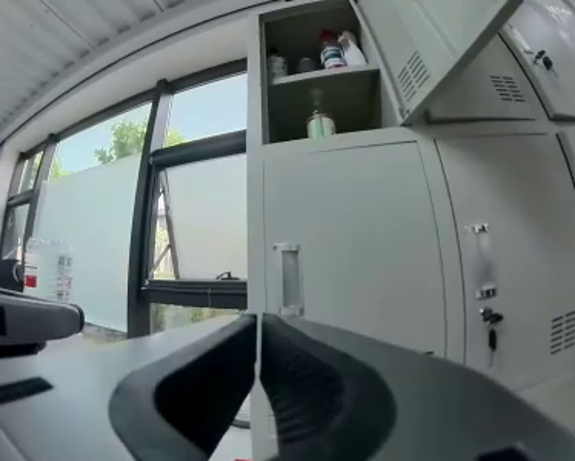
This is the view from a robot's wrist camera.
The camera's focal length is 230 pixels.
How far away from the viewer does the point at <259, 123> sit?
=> 40.0cm
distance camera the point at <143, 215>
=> 123.5cm
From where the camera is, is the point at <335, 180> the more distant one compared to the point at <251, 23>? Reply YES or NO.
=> NO
